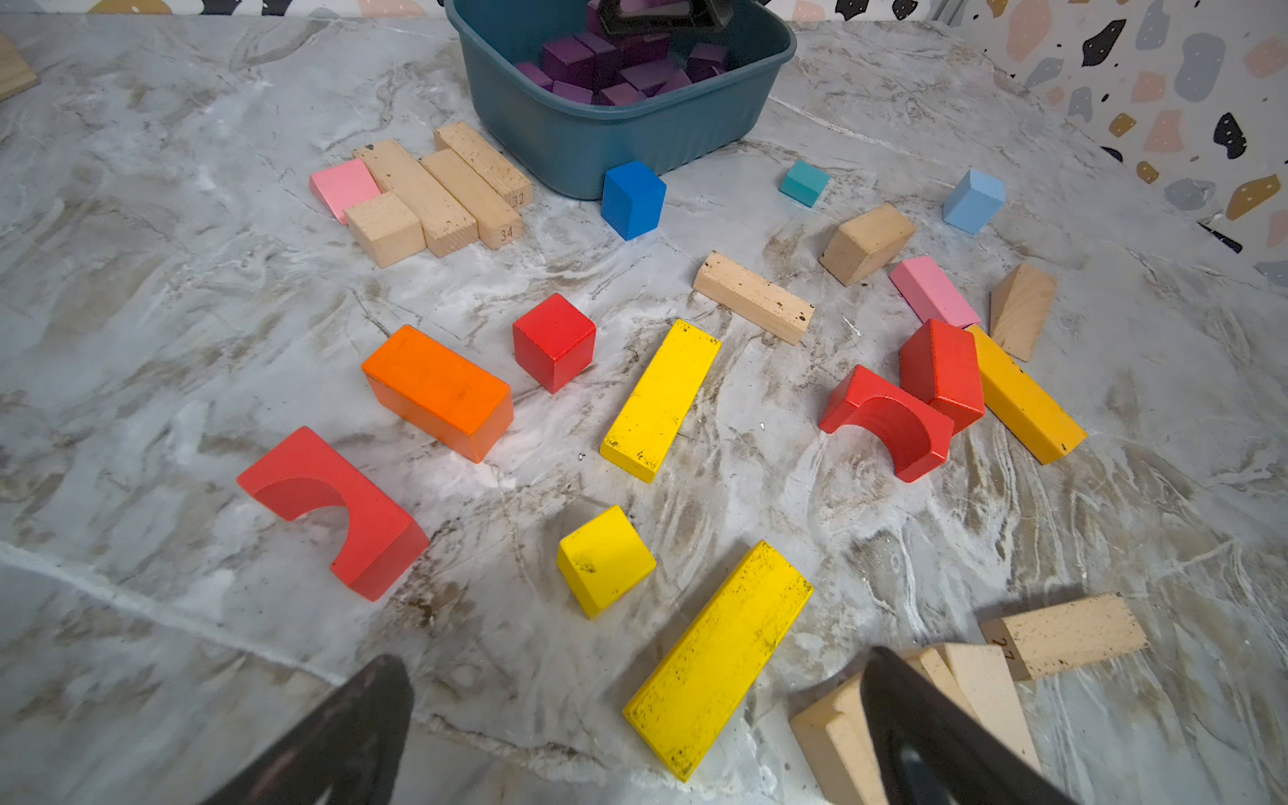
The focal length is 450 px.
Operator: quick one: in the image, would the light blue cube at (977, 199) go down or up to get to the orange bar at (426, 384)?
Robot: Down
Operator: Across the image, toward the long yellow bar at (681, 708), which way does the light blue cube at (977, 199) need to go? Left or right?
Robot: Left
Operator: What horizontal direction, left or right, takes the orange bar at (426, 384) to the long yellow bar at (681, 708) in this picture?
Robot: Right
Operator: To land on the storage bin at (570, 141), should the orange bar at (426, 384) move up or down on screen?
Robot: Up
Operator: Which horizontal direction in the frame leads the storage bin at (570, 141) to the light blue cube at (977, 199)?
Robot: Right
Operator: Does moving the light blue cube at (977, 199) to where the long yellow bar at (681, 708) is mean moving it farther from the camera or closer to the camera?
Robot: Closer
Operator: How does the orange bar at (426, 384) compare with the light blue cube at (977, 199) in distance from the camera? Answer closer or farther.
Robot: Closer
